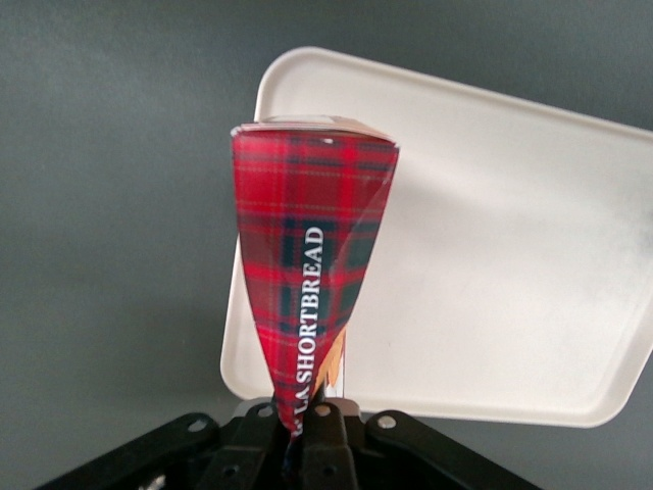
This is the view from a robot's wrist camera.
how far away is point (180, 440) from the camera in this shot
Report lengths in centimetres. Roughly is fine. 10 cm
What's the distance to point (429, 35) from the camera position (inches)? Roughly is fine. 10 in
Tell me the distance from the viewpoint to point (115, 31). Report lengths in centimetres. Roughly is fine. 24 cm
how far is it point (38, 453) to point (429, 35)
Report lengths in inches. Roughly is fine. 17 in
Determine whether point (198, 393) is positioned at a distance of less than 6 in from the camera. No
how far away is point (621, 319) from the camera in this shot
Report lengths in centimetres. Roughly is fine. 35 cm
